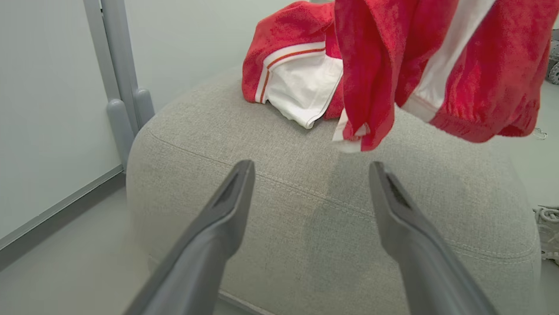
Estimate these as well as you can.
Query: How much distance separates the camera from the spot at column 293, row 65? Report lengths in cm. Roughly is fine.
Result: ~36 centimetres
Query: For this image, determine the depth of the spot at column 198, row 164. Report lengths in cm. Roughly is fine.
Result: ~36 centimetres
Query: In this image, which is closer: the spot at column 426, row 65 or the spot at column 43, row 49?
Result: the spot at column 426, row 65
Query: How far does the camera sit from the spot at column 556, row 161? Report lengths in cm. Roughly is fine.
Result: ~123 centimetres
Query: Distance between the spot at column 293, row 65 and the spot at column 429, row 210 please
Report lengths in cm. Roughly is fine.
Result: ~23 centimetres
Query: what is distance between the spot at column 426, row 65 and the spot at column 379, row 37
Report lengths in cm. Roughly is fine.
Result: ~4 centimetres
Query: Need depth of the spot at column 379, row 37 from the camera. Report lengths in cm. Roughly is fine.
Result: ~16 centimetres
